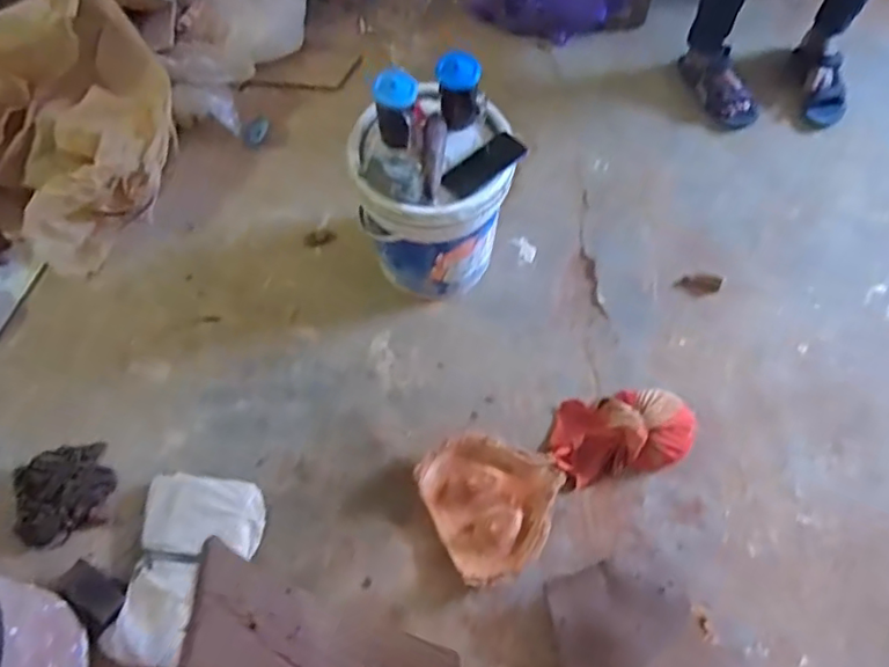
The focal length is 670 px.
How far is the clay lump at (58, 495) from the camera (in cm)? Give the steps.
Edges: (63, 445), (63, 543)
Real span ~ 19.5 cm
Apparent span = 543 - 445 = 98 px
Depth = focal length * real span / apparent span = 670 * 19.5 / 98 = 133.3 cm
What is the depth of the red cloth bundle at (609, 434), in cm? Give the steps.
Edges: (542, 450), (694, 415)
Real span ~ 30.9 cm
Apparent span = sqrt((694 - 542)**2 + (450 - 415)**2) = 156 px
Depth = focal length * real span / apparent span = 670 * 30.9 / 156 = 132.7 cm
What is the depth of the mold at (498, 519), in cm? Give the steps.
Edges: (413, 476), (565, 476)
Real span ~ 29.4 cm
Apparent span = 565 - 413 = 152 px
Depth = focal length * real span / apparent span = 670 * 29.4 / 152 = 129.6 cm
